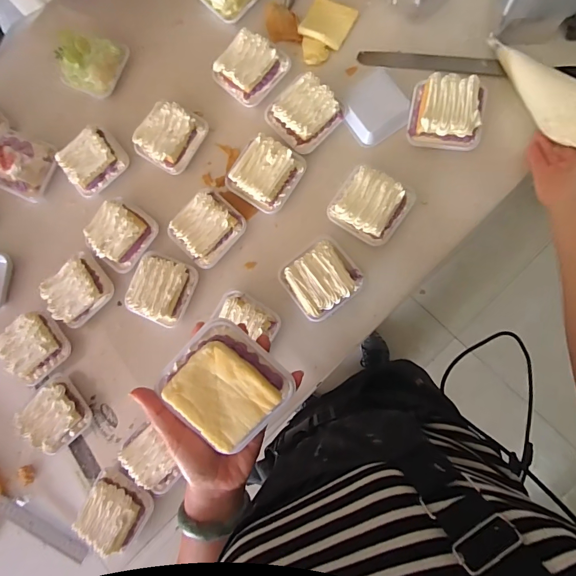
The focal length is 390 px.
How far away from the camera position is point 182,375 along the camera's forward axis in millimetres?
322

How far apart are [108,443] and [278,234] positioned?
417mm

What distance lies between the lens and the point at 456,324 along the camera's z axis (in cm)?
153.2

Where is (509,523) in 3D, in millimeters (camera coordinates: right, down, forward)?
(124, 131, 219)

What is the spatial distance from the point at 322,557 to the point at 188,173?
0.54m

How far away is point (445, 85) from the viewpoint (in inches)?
20.96

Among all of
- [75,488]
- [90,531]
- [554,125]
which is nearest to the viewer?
[554,125]

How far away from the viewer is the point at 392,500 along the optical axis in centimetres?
26.6

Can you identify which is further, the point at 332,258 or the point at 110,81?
the point at 110,81

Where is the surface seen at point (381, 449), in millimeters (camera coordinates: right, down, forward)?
(76, 131, 317)

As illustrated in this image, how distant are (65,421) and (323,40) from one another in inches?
27.20

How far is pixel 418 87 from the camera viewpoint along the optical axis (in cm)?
56.0

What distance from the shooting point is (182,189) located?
2.051ft

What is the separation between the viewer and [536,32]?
1.831ft

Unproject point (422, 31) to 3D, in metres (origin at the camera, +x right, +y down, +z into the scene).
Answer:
(0.204, -0.388, 0.593)

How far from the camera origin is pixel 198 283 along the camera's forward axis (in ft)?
1.97

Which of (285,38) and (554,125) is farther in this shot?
(285,38)

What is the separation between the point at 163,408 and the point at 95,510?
33.7 cm

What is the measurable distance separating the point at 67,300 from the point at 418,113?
1.905 ft

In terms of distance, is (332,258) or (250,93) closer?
(332,258)

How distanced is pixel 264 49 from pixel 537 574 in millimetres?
648

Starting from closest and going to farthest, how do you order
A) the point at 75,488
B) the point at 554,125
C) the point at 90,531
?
the point at 554,125, the point at 90,531, the point at 75,488

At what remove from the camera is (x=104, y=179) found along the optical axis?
0.63m
